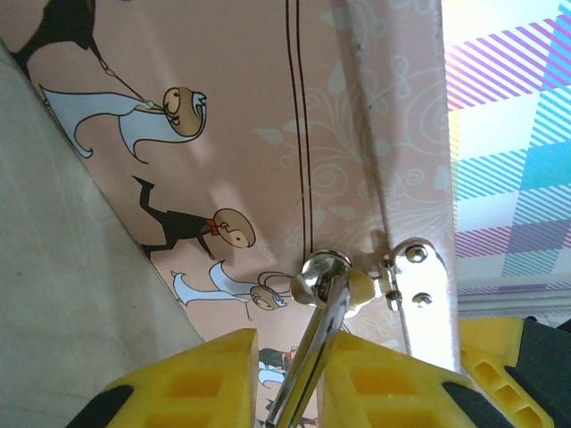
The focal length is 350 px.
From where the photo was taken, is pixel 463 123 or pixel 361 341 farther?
pixel 463 123

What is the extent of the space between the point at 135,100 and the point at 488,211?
2.070 feet

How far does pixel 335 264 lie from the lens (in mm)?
86

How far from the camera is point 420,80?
6.3 centimetres

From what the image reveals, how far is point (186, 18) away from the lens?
0.214 ft

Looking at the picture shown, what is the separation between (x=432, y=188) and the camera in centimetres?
7.3

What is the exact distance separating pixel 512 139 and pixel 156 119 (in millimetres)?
525

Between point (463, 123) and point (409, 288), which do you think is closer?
point (409, 288)

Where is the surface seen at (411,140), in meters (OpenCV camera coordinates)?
(0.026, -0.015, 0.068)

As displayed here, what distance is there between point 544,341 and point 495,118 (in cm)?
36.1

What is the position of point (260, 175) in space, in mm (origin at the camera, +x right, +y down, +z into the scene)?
(-5, -9, 81)

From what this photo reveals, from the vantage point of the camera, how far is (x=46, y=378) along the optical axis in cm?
7.3

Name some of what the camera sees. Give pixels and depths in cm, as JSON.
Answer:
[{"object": "padlock", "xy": [321, 275], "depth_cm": 8.7}, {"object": "pink tin", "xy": [268, 107], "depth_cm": 7.2}]

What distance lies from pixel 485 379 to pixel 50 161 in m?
0.203

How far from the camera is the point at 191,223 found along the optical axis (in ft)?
0.308

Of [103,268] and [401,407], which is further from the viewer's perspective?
[103,268]

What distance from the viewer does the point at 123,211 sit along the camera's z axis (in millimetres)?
95

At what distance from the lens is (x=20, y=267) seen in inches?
2.81
